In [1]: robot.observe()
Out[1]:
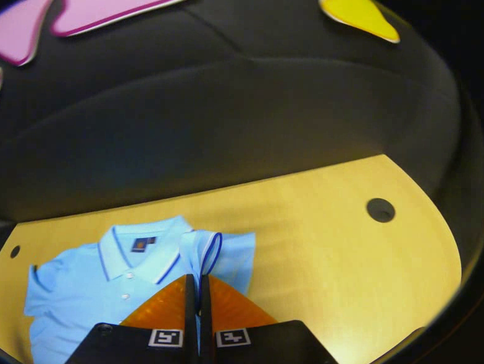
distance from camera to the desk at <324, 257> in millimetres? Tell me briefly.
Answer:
Roughly 201 mm.
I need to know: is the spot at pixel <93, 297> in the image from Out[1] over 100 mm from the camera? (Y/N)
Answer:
Y
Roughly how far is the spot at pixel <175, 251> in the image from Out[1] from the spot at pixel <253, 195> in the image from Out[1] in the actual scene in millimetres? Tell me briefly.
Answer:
About 145 mm apart.
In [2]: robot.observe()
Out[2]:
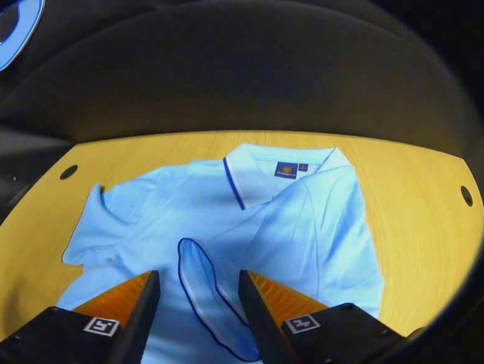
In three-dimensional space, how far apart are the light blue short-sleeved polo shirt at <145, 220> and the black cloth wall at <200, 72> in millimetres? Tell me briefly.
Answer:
Somewhere around 222 mm.
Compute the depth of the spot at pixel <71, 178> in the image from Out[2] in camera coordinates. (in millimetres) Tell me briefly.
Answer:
Its depth is about 263 mm.
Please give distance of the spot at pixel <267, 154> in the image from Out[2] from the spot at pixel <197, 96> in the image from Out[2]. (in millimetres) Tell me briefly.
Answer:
About 138 mm.
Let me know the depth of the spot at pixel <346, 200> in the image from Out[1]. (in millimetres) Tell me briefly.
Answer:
The depth is 264 mm.
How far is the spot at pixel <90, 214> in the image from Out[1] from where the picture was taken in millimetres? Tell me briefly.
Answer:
The camera is 303 mm from the spot at pixel <90, 214> in the image from Out[1].
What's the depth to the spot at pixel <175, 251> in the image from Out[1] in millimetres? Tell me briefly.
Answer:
The depth is 225 mm.
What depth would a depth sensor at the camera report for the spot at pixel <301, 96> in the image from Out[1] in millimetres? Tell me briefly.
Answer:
Somewhere near 225 mm.
